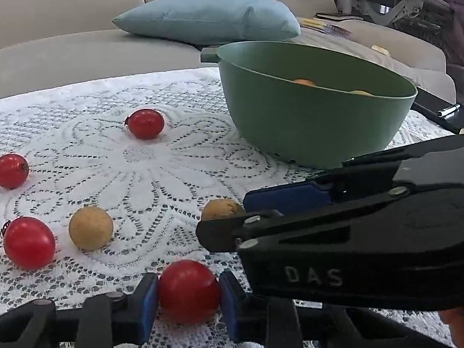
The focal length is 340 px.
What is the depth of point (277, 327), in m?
0.081
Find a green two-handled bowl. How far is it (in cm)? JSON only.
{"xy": [319, 126], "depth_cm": 23.0}
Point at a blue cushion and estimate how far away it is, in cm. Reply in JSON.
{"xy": [202, 17], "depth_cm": 70.9}
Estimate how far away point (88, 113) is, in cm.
37.8
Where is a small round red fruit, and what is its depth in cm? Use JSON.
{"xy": [10, 169], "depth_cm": 23.8}
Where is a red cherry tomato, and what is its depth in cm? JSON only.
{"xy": [190, 292], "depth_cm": 13.4}
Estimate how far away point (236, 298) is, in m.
0.115
